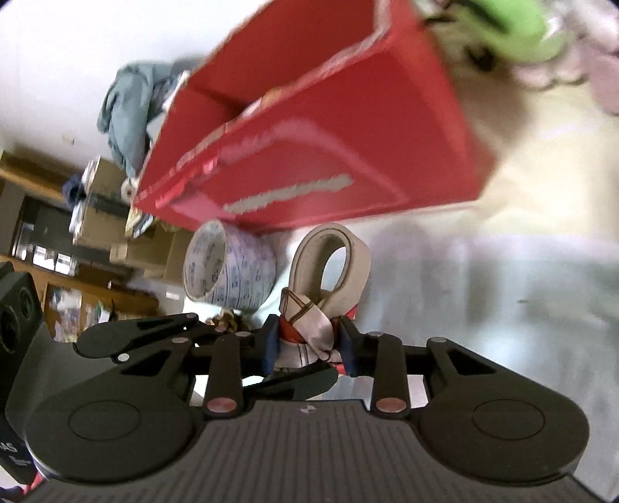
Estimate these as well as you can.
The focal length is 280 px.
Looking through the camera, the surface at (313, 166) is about 0.158 metres away.
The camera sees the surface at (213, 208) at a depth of 0.247 metres.
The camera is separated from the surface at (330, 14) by 0.212 metres.
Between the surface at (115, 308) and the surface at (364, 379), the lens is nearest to the surface at (364, 379).
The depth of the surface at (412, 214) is 0.196 metres.
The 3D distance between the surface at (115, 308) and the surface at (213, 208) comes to 2.422 metres.
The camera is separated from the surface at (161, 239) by 1.292 metres.
